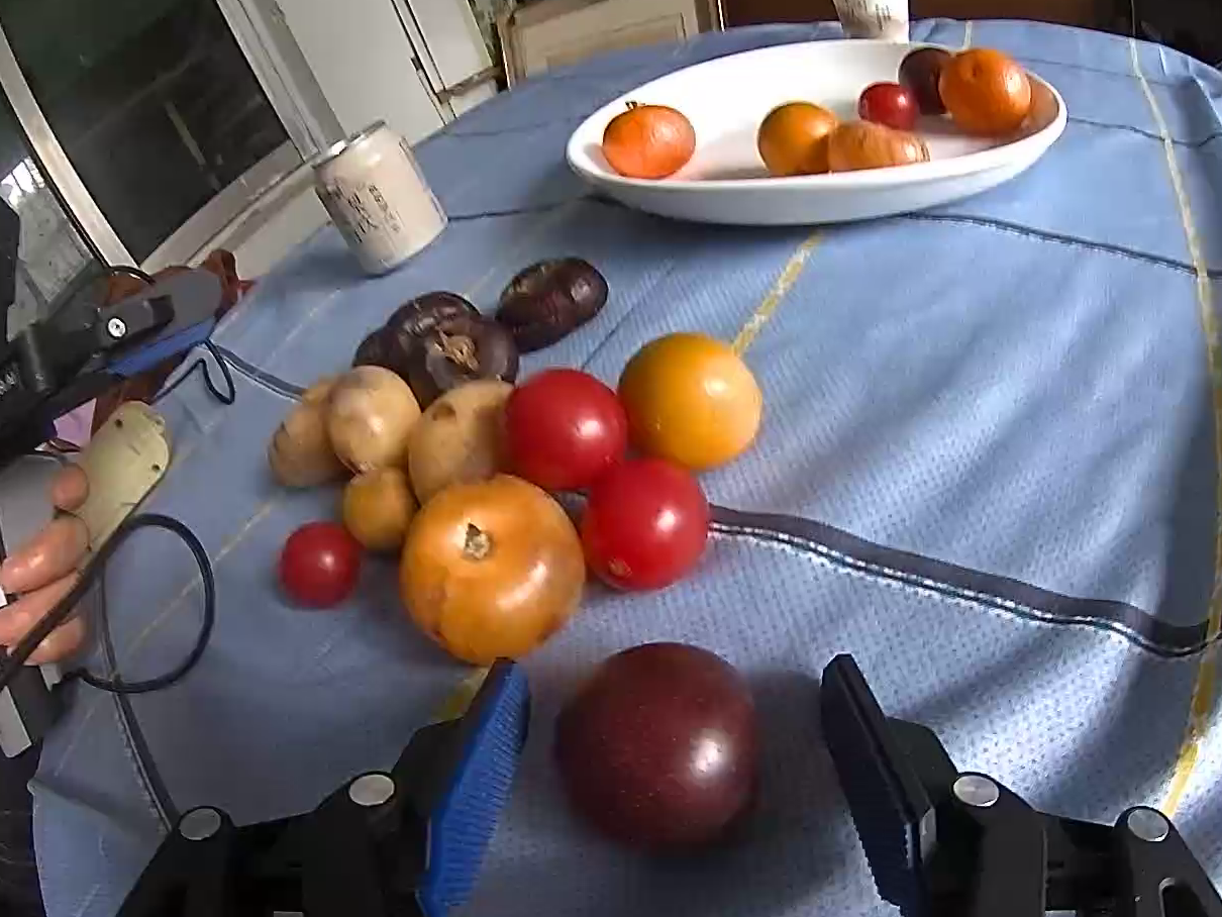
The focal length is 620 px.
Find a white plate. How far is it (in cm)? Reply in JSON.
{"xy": [726, 94], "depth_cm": 33.8}
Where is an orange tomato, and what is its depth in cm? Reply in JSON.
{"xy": [693, 400], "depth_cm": 15.1}
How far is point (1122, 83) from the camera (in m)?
0.296
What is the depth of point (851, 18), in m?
0.376
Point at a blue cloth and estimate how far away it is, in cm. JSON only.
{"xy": [979, 495], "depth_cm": 14.3}
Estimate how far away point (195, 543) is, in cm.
22.7
